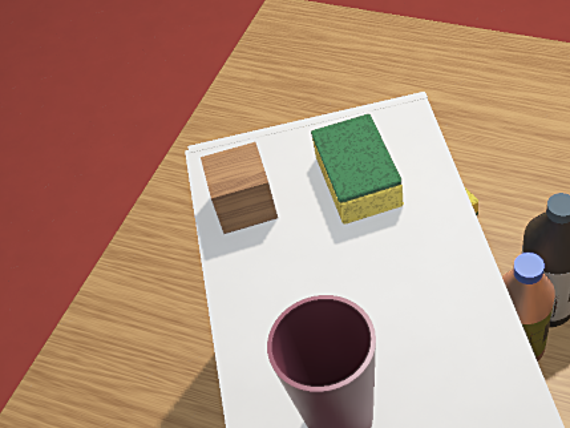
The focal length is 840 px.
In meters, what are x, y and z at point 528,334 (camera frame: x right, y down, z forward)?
(0.259, 0.128, 0.869)

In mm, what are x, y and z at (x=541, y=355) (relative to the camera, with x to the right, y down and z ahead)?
(291, 161, 925)

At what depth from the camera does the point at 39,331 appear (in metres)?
1.814

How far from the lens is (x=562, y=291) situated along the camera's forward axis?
0.892 meters

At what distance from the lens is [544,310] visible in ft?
2.755

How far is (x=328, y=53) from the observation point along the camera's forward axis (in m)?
1.306

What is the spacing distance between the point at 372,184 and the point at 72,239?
138.0 centimetres

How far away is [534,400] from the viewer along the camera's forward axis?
1.944 feet

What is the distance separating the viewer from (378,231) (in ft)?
2.327

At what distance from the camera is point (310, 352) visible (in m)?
0.579

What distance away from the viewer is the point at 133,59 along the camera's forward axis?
7.621ft

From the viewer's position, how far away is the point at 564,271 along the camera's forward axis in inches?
33.93

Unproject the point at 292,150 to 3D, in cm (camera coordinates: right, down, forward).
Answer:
(0.8, -5.9, 78.3)
